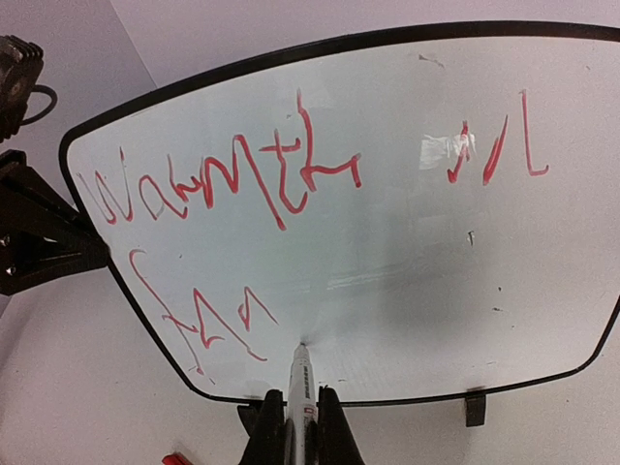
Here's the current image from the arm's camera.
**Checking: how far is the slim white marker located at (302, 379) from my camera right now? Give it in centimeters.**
11.9 centimeters

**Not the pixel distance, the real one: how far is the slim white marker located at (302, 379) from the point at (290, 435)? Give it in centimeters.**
4.3 centimeters

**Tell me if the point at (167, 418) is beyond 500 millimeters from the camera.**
no

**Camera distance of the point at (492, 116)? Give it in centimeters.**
10.3 centimeters

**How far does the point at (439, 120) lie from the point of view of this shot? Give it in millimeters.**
108 millimeters

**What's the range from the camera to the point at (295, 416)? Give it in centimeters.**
8.6 centimeters

